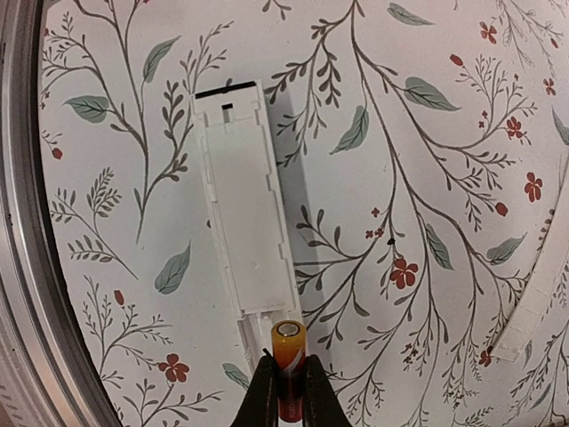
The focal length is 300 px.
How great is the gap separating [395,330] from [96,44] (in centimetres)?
22.4

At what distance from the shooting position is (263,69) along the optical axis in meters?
0.13

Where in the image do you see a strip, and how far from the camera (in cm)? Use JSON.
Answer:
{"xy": [533, 302], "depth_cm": 13.6}

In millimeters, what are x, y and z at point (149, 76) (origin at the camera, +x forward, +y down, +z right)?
(131, -67, -68)

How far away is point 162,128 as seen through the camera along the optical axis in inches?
5.26

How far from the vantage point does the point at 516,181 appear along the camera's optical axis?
134 millimetres

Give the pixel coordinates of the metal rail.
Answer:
(18, 267)

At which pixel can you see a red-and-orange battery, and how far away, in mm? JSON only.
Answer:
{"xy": [288, 351], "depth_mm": 83}

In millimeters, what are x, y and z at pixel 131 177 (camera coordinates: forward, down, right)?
(135, -17, -76)

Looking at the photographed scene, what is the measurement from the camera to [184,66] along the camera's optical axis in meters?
0.13

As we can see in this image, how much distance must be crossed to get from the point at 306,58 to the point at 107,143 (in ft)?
0.35

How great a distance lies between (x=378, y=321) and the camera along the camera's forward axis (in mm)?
141

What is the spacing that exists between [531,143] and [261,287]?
0.17m

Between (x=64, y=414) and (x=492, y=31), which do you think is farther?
(x=64, y=414)

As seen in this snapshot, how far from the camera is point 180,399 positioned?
0.478 ft

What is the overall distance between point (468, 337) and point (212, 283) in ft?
0.47

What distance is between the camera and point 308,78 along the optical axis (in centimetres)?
13.1

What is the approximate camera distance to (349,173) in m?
0.14

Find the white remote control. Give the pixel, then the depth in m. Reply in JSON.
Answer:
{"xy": [240, 205], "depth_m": 0.113}
